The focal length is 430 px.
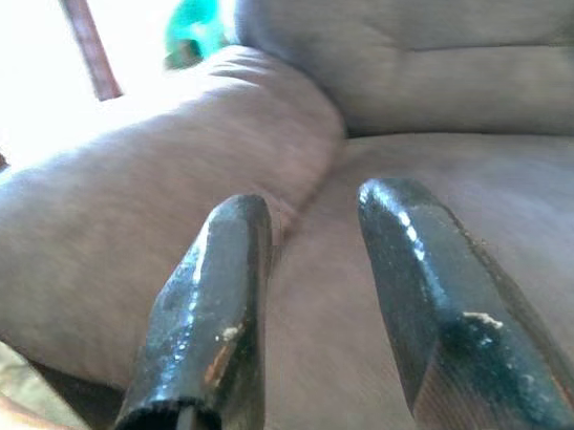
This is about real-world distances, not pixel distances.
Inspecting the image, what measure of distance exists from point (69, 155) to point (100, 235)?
0.379 ft

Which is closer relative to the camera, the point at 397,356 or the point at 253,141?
the point at 397,356

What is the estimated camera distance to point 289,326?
37.1cm

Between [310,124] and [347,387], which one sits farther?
[310,124]

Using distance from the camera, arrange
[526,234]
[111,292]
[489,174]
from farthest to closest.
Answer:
[489,174] → [526,234] → [111,292]

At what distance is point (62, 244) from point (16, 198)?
0.225 feet

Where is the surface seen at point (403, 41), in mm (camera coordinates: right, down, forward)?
(174, -261, 633)

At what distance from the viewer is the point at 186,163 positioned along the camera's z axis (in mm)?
421

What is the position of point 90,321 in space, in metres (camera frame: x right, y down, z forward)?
(-0.140, 0.076, 0.295)

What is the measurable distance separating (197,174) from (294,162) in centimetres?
18.1

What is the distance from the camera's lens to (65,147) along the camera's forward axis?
40.7 cm

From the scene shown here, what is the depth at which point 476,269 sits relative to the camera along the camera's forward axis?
0.206 ft

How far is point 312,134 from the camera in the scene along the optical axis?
25.50 inches

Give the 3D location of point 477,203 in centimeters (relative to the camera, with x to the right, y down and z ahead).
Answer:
(20.1, -1.2, 44.5)

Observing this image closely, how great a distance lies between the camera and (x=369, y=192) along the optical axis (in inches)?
3.64

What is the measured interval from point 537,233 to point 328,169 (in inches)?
10.84

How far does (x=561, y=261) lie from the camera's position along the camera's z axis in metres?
0.368

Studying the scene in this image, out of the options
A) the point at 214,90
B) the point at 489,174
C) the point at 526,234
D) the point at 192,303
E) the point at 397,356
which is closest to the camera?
the point at 192,303

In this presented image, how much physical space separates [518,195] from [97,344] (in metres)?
0.428

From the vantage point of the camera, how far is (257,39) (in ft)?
2.251

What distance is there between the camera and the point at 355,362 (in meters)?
0.340

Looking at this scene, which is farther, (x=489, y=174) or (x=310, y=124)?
(x=310, y=124)

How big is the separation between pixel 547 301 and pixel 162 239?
318 mm
